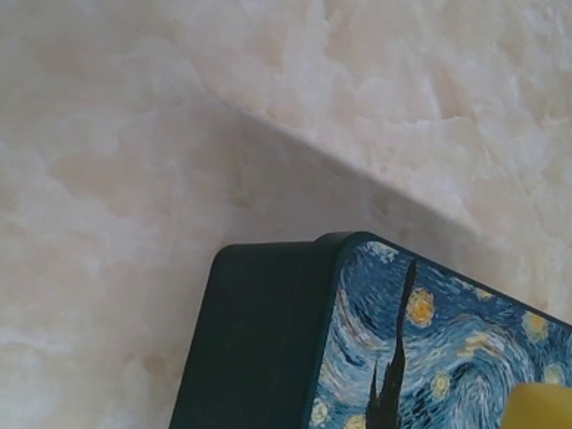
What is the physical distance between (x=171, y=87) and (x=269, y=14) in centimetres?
6.6

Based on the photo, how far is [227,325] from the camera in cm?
21.3

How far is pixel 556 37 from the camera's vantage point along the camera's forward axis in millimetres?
427

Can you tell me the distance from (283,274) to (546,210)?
0.266 metres

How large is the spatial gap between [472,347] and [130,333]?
12.3 cm

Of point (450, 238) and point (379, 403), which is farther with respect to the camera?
point (450, 238)

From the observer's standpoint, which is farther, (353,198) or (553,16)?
(553,16)

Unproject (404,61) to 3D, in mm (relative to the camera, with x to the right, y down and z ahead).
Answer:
(64, -83, 323)

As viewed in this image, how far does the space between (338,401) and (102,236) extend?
101 millimetres

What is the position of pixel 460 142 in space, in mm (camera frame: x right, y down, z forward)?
(99, -42, 348)

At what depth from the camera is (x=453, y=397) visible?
207mm

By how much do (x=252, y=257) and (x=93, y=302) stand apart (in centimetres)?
6.1

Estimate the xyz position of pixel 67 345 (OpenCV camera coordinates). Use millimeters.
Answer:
(-77, 46, 198)

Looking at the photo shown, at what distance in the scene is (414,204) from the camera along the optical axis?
319mm

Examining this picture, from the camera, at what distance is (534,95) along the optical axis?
403 millimetres

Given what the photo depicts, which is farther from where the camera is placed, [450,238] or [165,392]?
[450,238]

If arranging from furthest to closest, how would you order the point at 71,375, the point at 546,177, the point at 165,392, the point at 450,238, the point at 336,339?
1. the point at 546,177
2. the point at 450,238
3. the point at 165,392
4. the point at 71,375
5. the point at 336,339

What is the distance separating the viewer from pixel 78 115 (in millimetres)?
205

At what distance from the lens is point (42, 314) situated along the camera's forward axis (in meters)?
0.193

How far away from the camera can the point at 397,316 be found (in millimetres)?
193

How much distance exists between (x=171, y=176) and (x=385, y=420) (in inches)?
4.63

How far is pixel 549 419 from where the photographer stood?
0.291 ft

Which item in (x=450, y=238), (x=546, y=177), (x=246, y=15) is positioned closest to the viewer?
(x=246, y=15)
